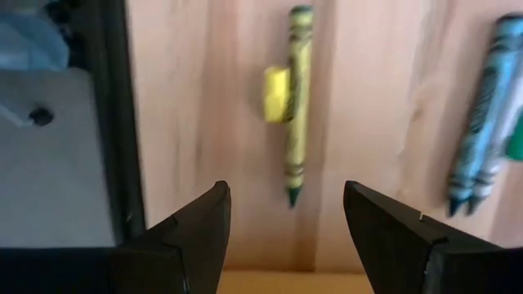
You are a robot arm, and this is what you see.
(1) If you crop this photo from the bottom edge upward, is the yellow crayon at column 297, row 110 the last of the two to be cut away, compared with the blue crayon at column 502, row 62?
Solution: no
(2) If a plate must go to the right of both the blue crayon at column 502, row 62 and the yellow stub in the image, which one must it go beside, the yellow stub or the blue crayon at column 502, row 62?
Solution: the blue crayon
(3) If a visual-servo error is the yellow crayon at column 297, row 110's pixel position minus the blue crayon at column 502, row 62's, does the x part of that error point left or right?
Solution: left
